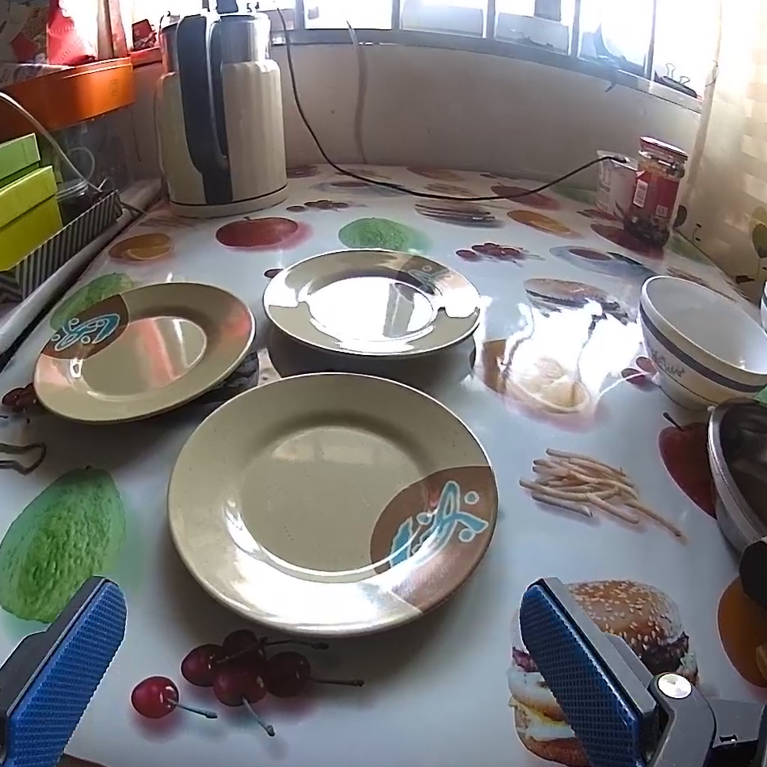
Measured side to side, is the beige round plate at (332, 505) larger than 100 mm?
yes
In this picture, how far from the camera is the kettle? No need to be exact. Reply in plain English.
Estimated at 401 mm.
